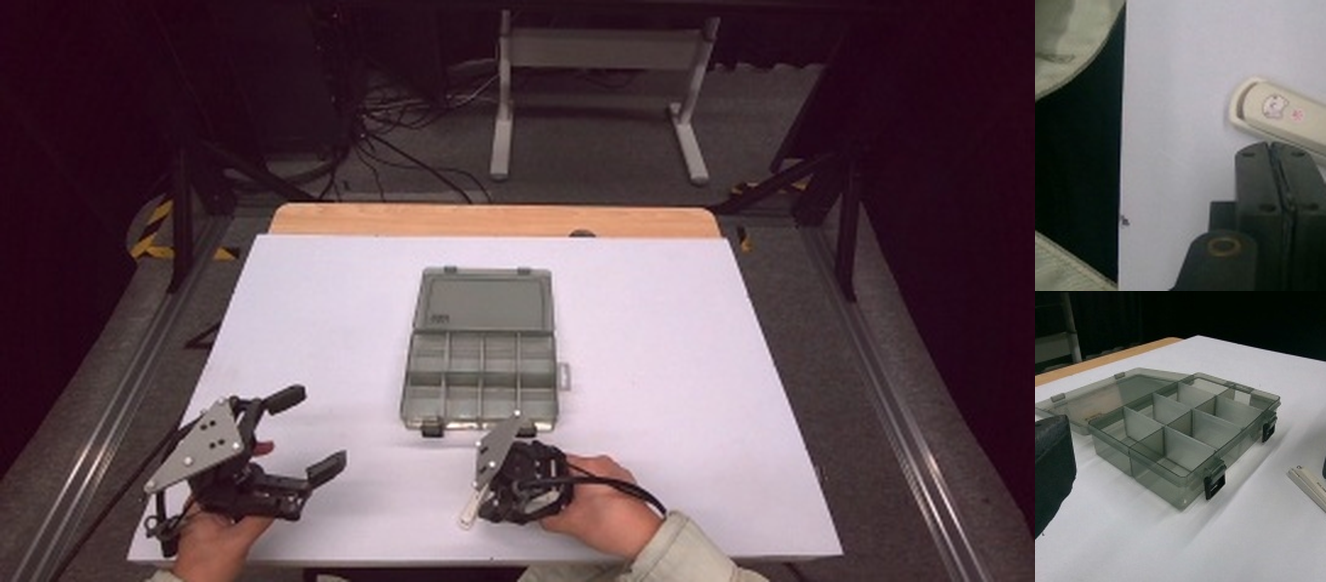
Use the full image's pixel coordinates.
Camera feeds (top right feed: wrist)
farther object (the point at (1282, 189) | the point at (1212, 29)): point at (1212, 29)
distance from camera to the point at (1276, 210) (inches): 2.9
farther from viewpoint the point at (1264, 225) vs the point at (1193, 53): point at (1193, 53)
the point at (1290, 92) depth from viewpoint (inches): 4.4
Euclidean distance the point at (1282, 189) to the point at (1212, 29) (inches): 2.7
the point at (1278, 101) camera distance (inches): 4.3
